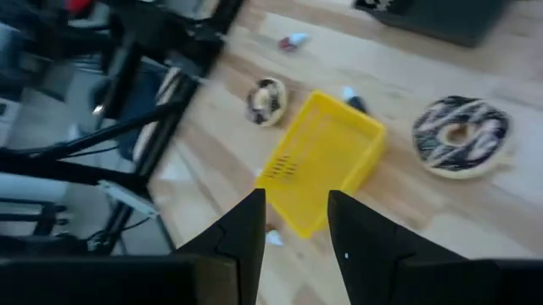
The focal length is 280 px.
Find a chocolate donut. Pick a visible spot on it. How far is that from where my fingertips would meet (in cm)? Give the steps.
Where the fingertips would meet: pixel (298, 200), depth ≈ 10.9 cm
Chocolate donut: pixel (456, 158), depth ≈ 25.8 cm
Forward = object depth − fingertip depth = 25.8 − 10.9 = 14.9 cm
Right of the fingertips ≈ 16.4 cm
Down from the fingertips ≈ -1.4 cm
Straight-line distance = √(forward² + right² + down²) = √(14.9² + 16.4² + (-1.4)²) = 22.2 cm
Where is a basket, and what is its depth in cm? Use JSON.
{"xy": [323, 160], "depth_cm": 38.4}
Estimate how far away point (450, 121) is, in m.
0.270
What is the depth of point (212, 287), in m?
0.043
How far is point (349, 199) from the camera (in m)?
0.095
